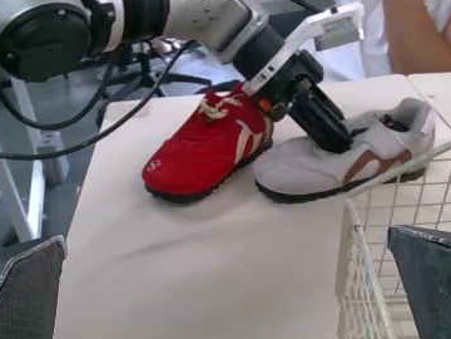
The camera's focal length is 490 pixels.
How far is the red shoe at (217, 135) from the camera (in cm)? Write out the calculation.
Physical size ~ 13.3 cm
Opposite edges: (147, 190), (257, 105)
Size in pixels = sqrt((257 - 147)**2 + (190 - 105)**2) = 139 px
Distance from the camera = focal length * physical size / size in pixels = 490 * 13.3 / 139 = 46.9 cm
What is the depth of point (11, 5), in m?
0.295
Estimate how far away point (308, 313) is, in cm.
33.5
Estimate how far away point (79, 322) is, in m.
0.351
